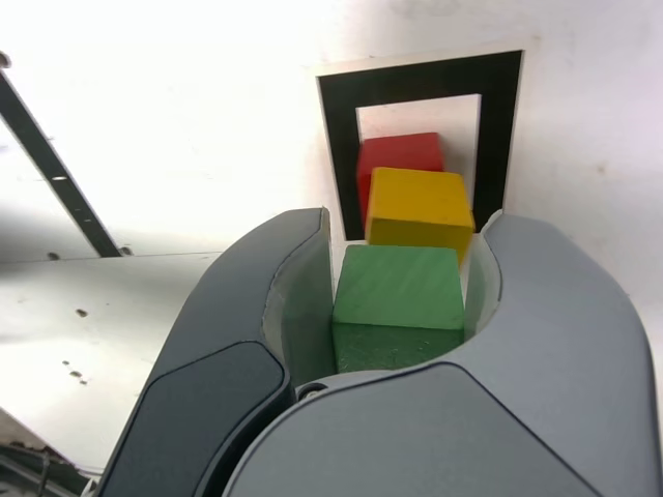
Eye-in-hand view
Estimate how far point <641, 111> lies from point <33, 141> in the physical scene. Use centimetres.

33.4 cm

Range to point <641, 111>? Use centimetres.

19.3 cm

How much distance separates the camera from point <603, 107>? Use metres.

0.194 m

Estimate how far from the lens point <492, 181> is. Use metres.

0.227 m

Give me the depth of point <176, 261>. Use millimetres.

297 mm

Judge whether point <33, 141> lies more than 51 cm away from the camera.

no

